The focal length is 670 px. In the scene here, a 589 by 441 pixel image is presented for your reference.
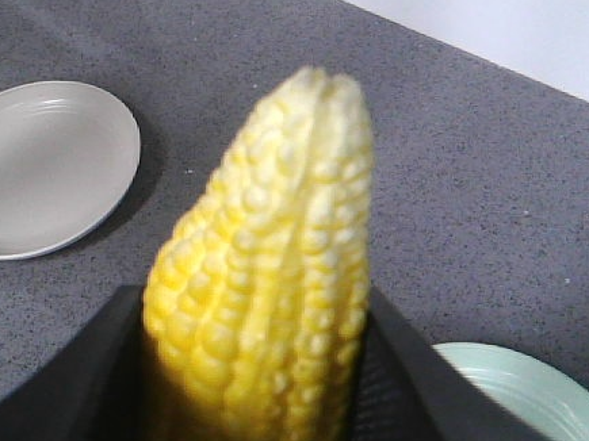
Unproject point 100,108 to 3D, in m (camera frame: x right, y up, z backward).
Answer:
(-0.190, 0.110, -0.650)

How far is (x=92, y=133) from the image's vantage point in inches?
25.55

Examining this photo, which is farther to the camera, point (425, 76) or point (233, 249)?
point (425, 76)

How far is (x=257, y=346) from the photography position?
0.10 metres

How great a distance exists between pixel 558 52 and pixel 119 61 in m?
0.43

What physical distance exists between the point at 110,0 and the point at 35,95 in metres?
0.17

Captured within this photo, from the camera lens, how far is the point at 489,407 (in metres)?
0.09

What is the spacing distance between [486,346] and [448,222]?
120mm

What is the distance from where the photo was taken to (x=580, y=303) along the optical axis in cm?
52.8

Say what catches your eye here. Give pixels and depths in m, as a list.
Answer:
- grey plate (29, 169): 0.630 m

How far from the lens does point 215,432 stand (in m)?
0.10

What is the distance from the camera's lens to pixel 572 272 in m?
0.54

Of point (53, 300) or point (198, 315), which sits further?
point (53, 300)

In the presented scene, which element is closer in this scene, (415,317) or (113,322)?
(113,322)

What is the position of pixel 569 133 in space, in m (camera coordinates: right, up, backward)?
(0.244, 0.079, -0.617)

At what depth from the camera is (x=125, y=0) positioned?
77.0cm

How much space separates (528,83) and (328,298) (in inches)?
23.86

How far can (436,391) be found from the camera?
87 mm
